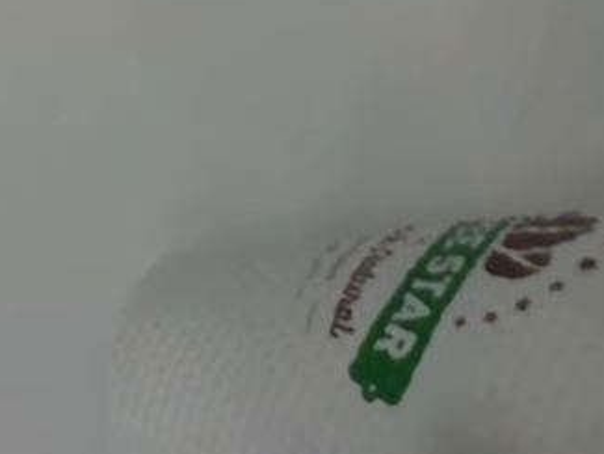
<question>What is the distance between the camera and pixel x=82, y=345, in inches? Leave out the unit.</question>
<answer>10.9</answer>
<question>What is the distance between the camera and pixel x=118, y=10, in inches? Leave out the unit.</question>
<answer>10.9</answer>
<question>What is the distance between the camera and pixel x=259, y=133, in inches? Leave out the unit.</question>
<answer>10.2</answer>
<question>What is the distance between the camera and pixel x=383, y=188, in inches? Leave out the unit.</question>
<answer>9.7</answer>
<question>What is the distance between the camera and pixel x=90, y=239, in inches? Leave out the unit.</question>
<answer>10.9</answer>
<question>What is the distance between the camera and pixel x=315, y=10, in inches? Leave out the unit.</question>
<answer>10.1</answer>
<question>Less than 7.6 in between the lens and pixel x=413, y=28?</question>
<answer>No.</answer>
<question>Next, the distance between pixel x=118, y=10 and pixel x=315, y=10. Give it in inches. Leave out the unit.</question>
<answer>2.1</answer>
